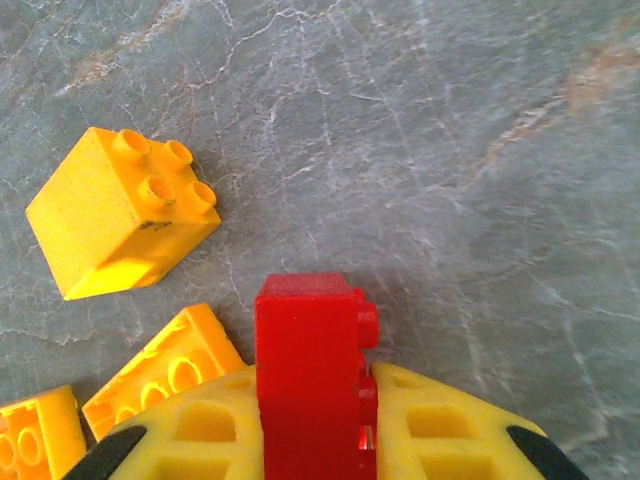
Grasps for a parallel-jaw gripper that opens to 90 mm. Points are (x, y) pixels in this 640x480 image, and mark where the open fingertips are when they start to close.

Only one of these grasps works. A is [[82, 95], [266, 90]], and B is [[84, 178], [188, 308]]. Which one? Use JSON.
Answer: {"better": "B", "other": "misses"}

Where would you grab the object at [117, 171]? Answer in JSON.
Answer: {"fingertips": [[139, 86], [248, 278]]}

